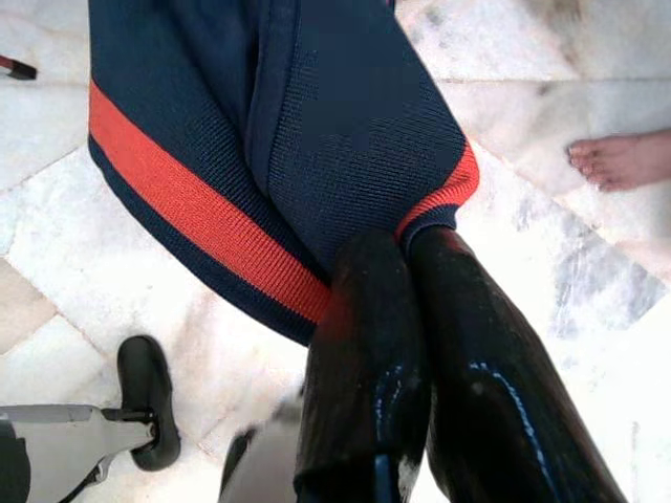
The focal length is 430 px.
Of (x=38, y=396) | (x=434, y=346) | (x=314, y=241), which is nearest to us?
(x=434, y=346)

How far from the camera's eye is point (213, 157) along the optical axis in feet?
0.36

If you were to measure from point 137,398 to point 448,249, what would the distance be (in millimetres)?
614

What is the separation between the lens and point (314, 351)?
0.213 feet

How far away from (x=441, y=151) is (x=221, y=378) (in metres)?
0.61

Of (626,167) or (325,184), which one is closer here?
(325,184)

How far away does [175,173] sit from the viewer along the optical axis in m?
0.11

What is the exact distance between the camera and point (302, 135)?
104 millimetres

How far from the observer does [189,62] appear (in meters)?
0.12

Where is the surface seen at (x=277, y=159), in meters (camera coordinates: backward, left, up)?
(-0.104, 0.015, 0.021)

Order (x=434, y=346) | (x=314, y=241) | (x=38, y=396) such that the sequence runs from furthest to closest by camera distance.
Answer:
1. (x=38, y=396)
2. (x=314, y=241)
3. (x=434, y=346)

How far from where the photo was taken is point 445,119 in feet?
0.35

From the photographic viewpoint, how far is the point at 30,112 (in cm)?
70.8

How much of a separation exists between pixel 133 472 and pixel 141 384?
144 mm

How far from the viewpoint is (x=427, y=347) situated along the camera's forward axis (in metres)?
0.06

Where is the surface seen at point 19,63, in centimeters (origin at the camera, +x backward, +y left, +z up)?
(-70.4, 52.8, 30.4)

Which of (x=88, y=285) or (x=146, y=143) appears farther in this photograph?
(x=88, y=285)

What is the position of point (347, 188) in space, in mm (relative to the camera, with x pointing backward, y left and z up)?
(-101, -3, 14)

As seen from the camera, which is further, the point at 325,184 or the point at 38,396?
the point at 38,396

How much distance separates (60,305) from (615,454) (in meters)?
0.88

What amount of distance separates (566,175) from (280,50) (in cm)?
71.8

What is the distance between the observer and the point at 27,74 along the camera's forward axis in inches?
28.17

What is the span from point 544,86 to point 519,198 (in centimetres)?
20.6
